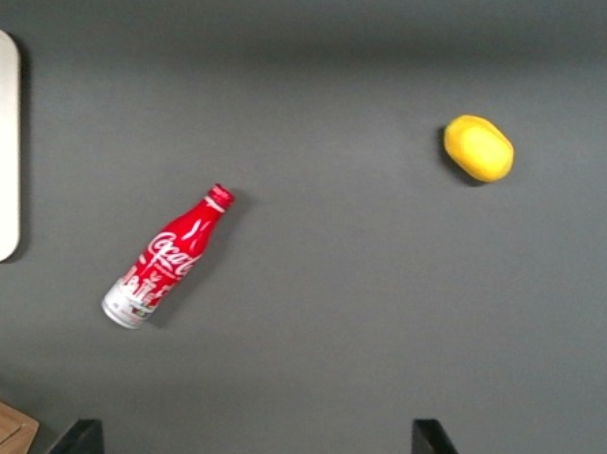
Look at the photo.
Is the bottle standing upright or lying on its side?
Lying on its side
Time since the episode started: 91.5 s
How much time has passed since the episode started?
91.5 seconds have passed since the episode started.
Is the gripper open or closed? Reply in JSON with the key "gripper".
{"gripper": "open"}
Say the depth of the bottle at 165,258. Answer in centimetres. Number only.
56.2
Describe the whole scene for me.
A red and white Coca-Cola bottle and a rounded yellow object rest on a plain grey surface. Part of a white object with rounded corners shows at the left edge, and the corner of a brown object is at the bottom left. Two dark gripper fingers reach in from the bottom edge.
